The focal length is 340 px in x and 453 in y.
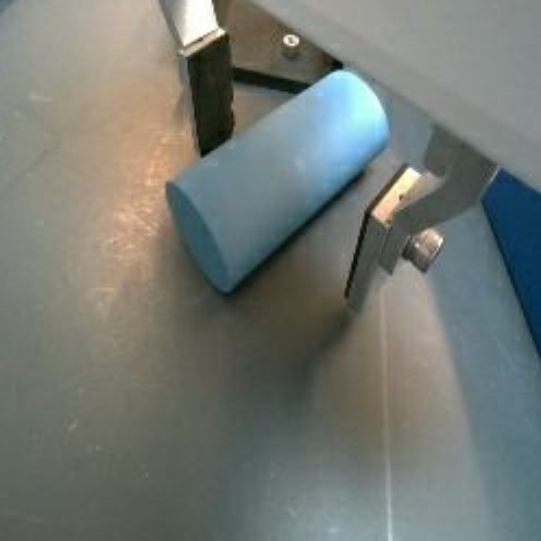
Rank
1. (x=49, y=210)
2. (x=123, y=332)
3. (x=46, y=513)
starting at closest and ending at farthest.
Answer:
(x=46, y=513) → (x=123, y=332) → (x=49, y=210)

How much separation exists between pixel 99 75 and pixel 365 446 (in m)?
0.202

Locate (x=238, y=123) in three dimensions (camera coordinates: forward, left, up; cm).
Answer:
(18.7, 1.7, 6.1)

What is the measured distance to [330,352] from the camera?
0.432ft

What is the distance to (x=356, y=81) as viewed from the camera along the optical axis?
162 mm

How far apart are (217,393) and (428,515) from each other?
76 mm

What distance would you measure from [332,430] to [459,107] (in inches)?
3.40

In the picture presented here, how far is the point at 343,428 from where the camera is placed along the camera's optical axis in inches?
4.69

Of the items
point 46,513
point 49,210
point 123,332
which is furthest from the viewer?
point 49,210

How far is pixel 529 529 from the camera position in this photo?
0.111m

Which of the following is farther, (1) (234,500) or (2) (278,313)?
(2) (278,313)

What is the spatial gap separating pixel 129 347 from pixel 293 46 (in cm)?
16.0

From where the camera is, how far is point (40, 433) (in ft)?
0.357

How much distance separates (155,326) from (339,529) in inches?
3.25

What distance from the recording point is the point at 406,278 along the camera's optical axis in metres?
0.151

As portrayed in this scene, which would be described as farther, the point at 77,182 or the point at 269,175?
the point at 77,182

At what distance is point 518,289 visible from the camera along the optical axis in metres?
0.152

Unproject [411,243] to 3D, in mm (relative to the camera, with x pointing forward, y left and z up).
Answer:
(116, -48, 7)

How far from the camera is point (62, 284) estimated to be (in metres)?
0.133

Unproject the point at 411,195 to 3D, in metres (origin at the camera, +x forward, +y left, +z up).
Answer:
(0.106, -0.044, 0.018)

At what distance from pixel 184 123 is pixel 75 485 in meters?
0.136

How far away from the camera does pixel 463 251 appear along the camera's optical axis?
0.161 metres
